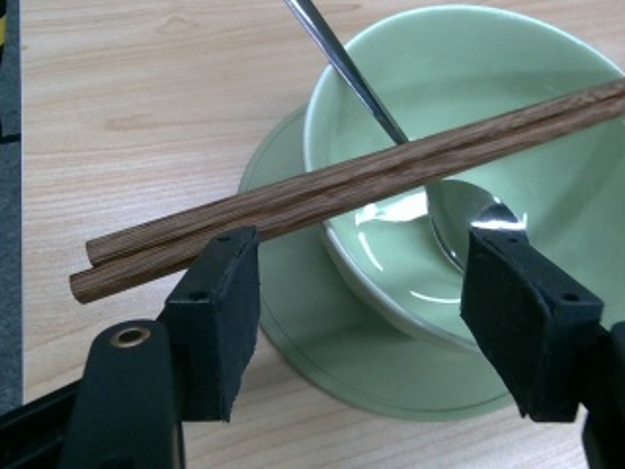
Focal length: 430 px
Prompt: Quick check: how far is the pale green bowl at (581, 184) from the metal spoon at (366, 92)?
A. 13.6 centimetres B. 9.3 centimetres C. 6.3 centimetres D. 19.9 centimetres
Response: B

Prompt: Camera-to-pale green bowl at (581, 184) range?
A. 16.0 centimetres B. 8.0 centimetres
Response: A

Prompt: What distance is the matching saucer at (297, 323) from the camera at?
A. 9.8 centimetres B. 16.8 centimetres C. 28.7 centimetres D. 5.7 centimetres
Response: B

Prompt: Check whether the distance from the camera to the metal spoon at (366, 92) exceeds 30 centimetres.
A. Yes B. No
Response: B

